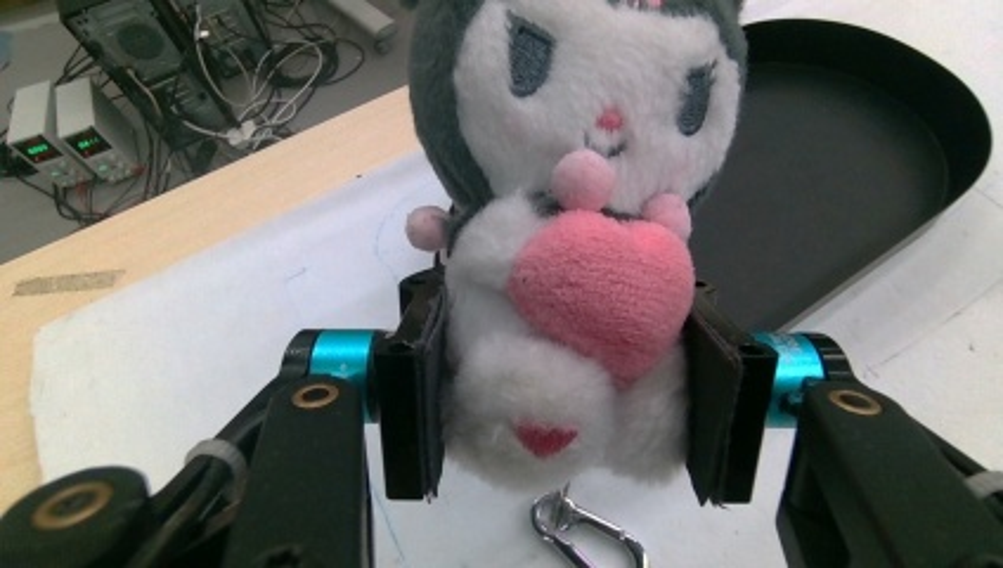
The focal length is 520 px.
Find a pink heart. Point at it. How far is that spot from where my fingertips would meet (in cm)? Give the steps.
Where the fingertips would meet: at (545, 317), depth ≈ 11.4 cm
Pink heart: at (599, 289), depth ≈ 5.9 cm
Forward = object depth - fingertip depth = 5.9 - 11.4 = -5.5 cm
Right of the fingertips ≈ 0.2 cm
Down from the fingertips ≈ -0.7 cm
Distance = √(forward² + right² + down²) = √((-5.5)² + 0.2² + (-0.7)²) = 5.5 cm
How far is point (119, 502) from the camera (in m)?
0.05
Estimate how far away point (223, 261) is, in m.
0.29
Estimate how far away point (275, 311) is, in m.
0.27
